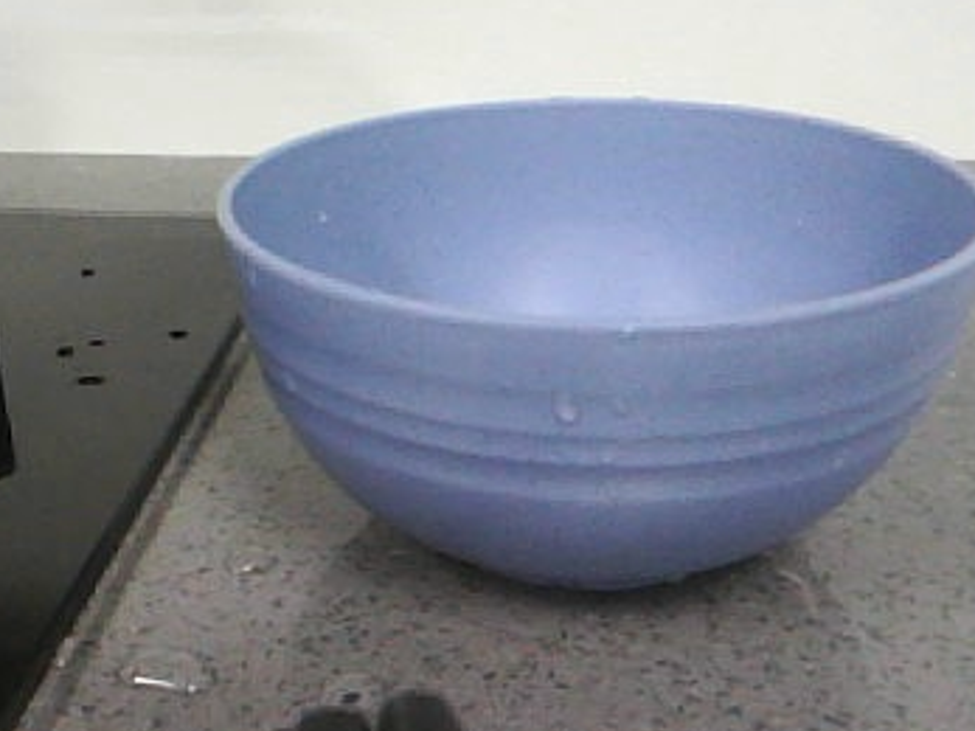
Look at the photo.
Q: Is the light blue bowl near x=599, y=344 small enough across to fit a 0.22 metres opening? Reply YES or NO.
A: YES
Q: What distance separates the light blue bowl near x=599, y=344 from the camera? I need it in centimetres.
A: ~20.9 centimetres
